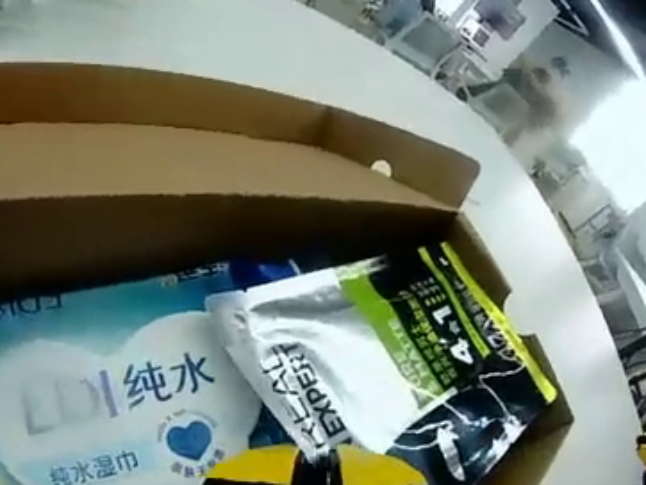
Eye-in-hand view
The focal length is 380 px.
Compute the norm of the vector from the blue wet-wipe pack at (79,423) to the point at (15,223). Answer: 69 millimeters.
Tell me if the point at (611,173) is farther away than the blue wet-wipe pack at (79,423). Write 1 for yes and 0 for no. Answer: 1
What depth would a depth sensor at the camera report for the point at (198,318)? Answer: 140 millimeters.
